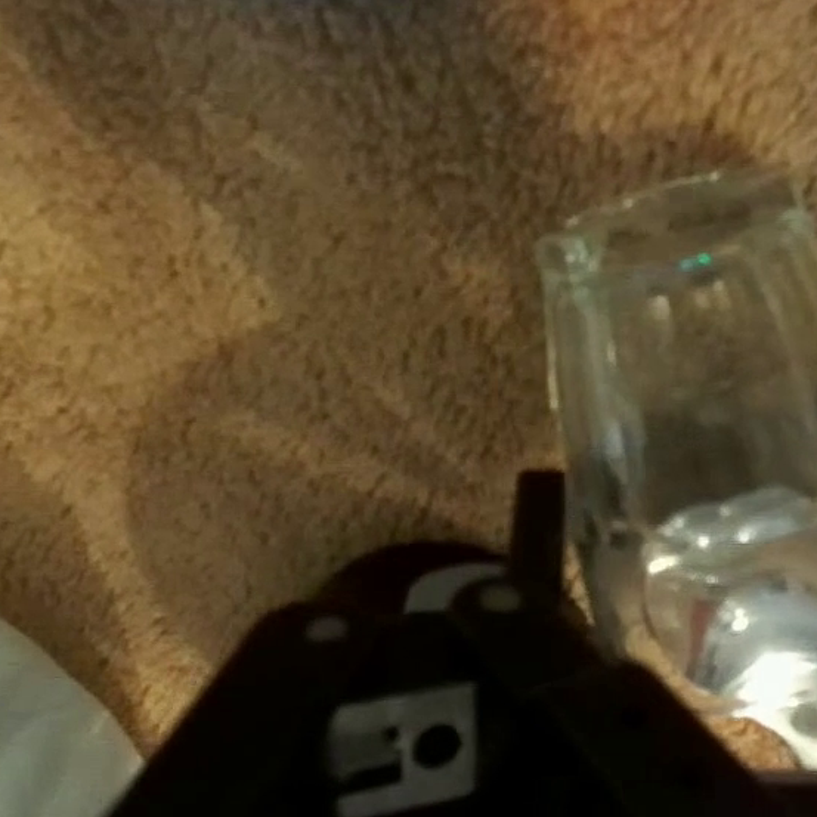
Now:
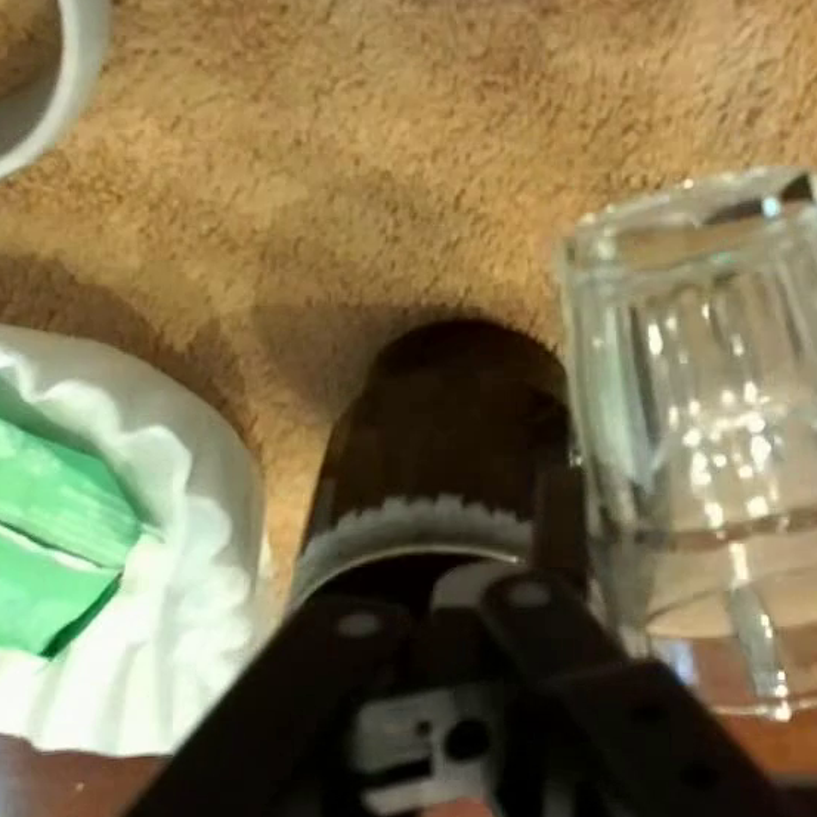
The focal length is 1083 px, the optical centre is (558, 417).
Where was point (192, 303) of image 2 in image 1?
[47, 517]
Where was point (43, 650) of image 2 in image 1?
out of view
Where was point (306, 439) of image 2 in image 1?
hidden
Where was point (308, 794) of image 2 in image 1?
on the gripper
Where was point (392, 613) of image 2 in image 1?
on the gripper
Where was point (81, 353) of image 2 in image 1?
out of view
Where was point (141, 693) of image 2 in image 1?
out of view
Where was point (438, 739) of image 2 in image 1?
on the gripper
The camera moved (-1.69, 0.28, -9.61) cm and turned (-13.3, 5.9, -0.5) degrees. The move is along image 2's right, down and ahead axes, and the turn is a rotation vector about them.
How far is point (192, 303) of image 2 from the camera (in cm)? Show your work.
Same point in image 1: (47, 517)
Lens distortion: small
Corrected for the turn = (47, 517) rotated by (13.3, -5.9, 0.5) degrees = (-101, 257)
Disparity in x = -101 − 192 = -293 px
Pixels from centre = -101 − 558 = -659 px
Depth = (focal length × move right − pixels from centre × move ahead) ÷ disparity = (1083 × (-1.69) − (-659) × (-9.61)) ÷ (-293) = (-1830.27 − 6332.99) ÷ (-293) = -8163.26 ÷ (-293) = 27.9 cm
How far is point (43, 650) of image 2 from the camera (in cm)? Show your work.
Same point in image 1: out of view, so can't triangulate
Estimated depth ≈ 32.6 cm
